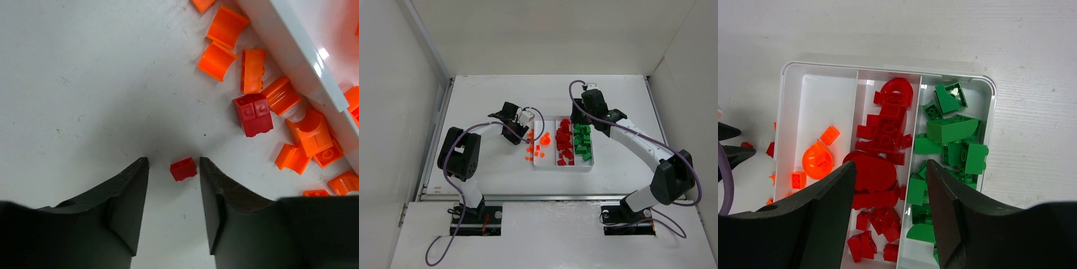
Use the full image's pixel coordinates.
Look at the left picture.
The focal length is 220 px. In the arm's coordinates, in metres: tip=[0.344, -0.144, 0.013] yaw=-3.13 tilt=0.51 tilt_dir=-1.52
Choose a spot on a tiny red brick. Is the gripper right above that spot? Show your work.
Tiny red brick: at (184, 169)
Spot straight below the gripper: (172, 161)
Error right in the image ≈ 0.007 m
Error up in the image ≈ -0.003 m
Image right, in the arm's axes = (cos(yaw), sin(yaw)) = (cos(-3.13), sin(-3.13)) = (-1.000, -0.012)
Image up, in the arm's axes = (-sin(yaw), cos(yaw)) = (0.012, -1.000)
Move = error right * image right + error up * image up = 0.007 * (-1.000, -0.012) + (-0.003) * (0.012, -1.000) = (-0.007, 0.003) m
New position = tip + move = (0.344, -0.144) + (-0.007, 0.003) = (0.337, -0.141) m
Length of the move = sqrt((-0.007)^2 + 0.003^2) = 0.008 m
Lined up (within 0.02 m)? 0.008 < 0.02, so yes
